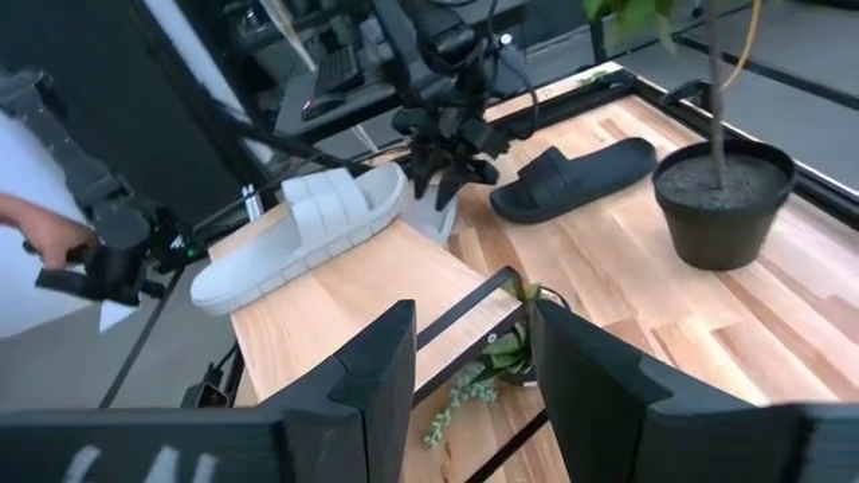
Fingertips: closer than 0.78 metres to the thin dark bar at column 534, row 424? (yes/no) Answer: Yes
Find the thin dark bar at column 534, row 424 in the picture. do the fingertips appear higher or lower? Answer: Higher
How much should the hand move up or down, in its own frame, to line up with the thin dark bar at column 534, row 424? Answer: Down: 0.250 metres
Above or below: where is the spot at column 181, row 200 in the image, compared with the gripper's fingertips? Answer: Above
